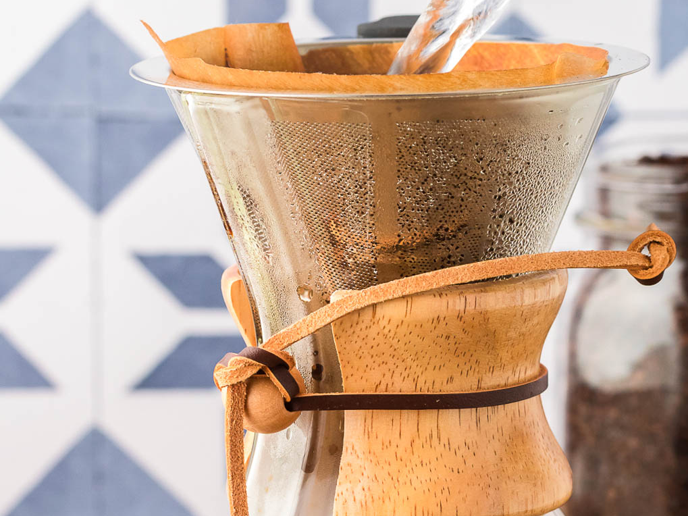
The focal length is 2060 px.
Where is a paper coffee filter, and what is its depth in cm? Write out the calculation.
Location: (366, 62)
Endpoints: (165, 55), (606, 69)
Apparent size = √((606 − 165)² + (69 − 55)²) = 441 px
Real size ≈ 11.2 cm
Distance from the camera = focal length × real size ÷ apparent size = 2060 × 11.2 ÷ 441 = 52.3 cm
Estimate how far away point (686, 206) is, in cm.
68.2
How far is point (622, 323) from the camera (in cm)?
69.6
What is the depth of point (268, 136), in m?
0.480
